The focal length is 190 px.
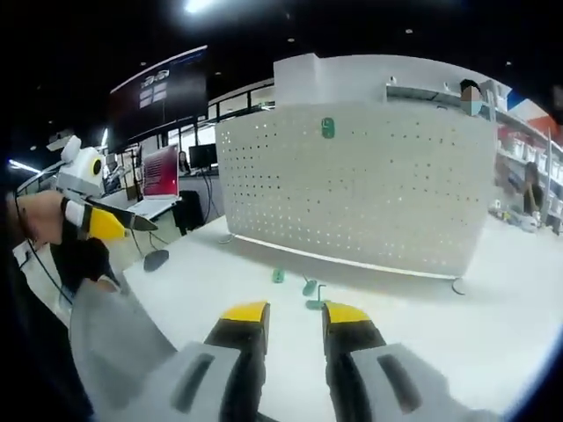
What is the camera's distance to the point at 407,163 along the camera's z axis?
0.30m

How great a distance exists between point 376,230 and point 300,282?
20.3cm

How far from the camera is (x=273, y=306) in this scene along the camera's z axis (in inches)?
13.05

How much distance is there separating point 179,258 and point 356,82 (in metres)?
3.01

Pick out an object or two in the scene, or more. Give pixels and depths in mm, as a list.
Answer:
- white pegboard (369, 192): 356 mm
- black mouse (156, 258): 447 mm

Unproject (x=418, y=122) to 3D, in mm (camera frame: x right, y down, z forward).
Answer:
(234, -175, 258)

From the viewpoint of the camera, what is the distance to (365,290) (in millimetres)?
350

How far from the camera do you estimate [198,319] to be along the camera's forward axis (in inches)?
11.26

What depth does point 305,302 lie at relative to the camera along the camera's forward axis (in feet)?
1.10

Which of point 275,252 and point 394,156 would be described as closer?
point 394,156

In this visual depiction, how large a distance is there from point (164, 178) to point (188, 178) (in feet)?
7.12

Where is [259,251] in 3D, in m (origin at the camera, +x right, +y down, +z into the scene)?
(-0.097, 0.102, 0.517)

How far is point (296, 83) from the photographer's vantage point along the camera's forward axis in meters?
2.39

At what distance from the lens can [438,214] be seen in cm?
29.9

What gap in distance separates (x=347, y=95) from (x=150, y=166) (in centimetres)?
272.4

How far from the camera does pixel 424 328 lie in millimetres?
226

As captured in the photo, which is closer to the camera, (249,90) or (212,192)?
(212,192)

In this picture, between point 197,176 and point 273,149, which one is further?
point 197,176
